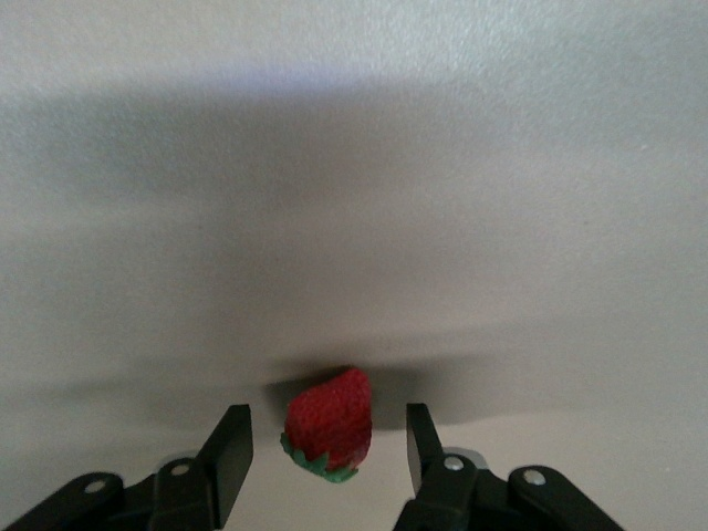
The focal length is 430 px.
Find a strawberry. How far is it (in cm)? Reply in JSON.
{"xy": [328, 437], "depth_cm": 14.2}
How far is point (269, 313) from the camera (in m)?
0.150
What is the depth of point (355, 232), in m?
0.139
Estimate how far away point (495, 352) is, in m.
0.157
